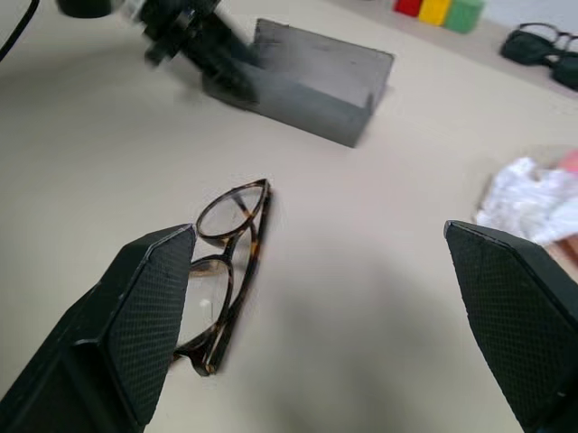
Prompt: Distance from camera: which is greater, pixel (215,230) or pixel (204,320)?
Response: pixel (215,230)

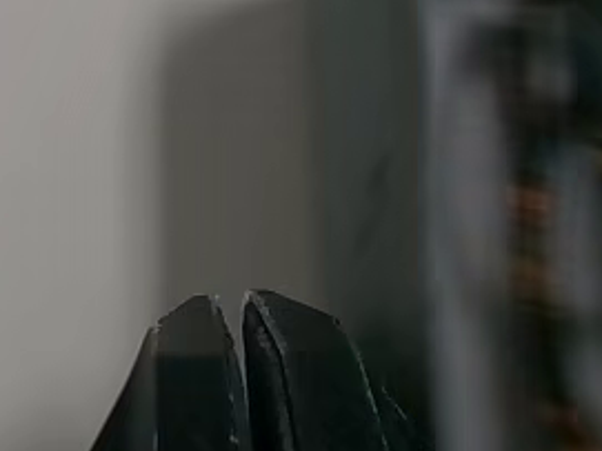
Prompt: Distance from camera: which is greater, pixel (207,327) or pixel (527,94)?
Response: pixel (527,94)

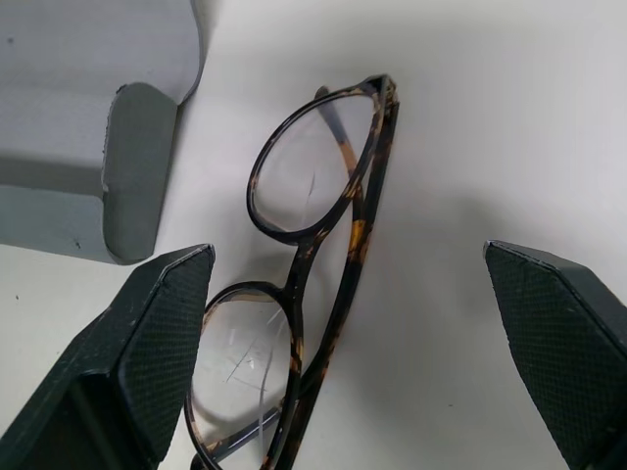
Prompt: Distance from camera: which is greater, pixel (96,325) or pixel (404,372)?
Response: pixel (404,372)

